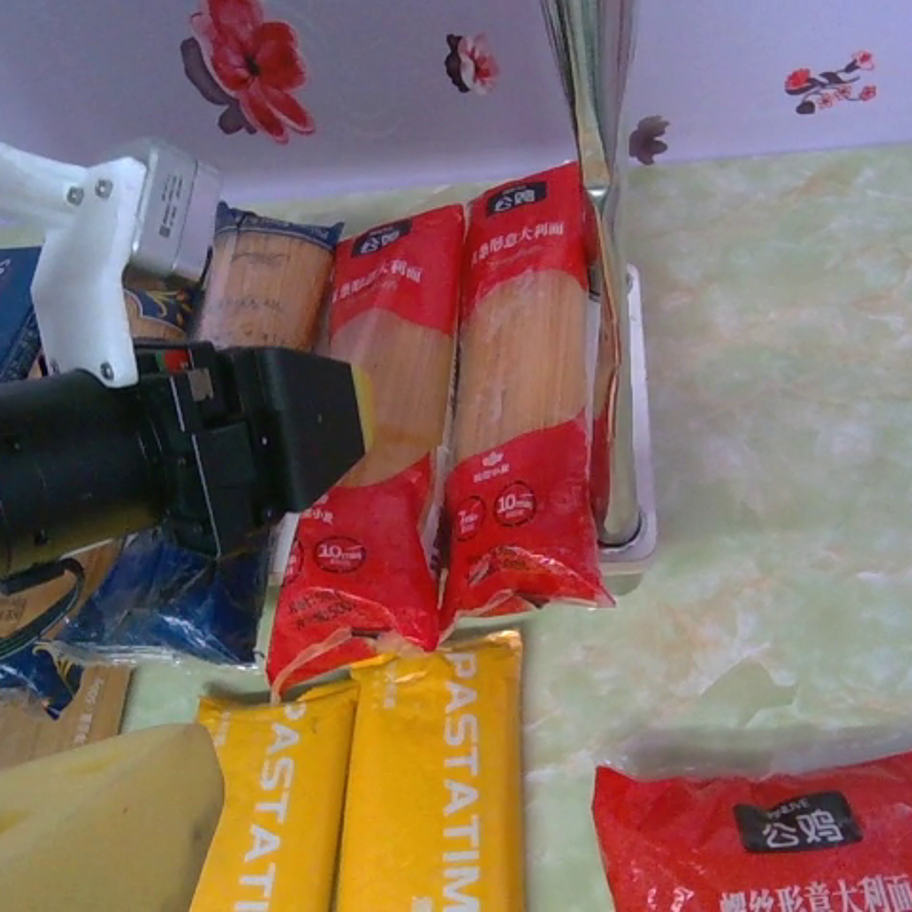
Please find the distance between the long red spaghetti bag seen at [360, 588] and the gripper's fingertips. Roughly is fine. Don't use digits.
two hundred twenty-three millimetres
